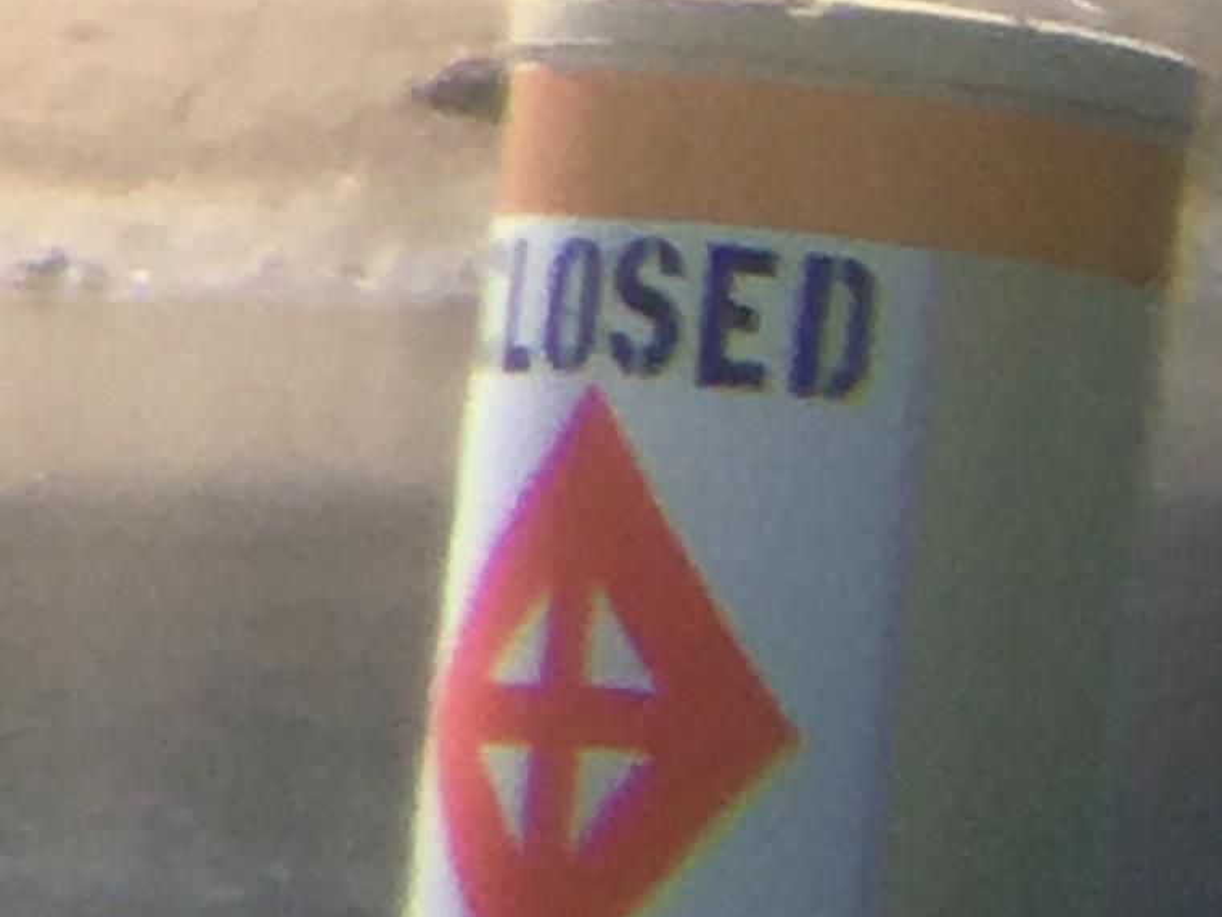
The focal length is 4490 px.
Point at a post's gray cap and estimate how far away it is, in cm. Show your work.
Pixel: (851, 45)
Opposite edges: (515, 5), (1193, 87)
Size in pixels = √((1193 - 515)² + (87 - 5)²) = 683 px
True size ≈ 31.1 cm
Distance from the camera = focal length × true size / size in pixels = 4490 × 31.1 / 683 = 204.4 cm
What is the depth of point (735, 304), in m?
2.043
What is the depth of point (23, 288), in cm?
268.3
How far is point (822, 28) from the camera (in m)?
2.031
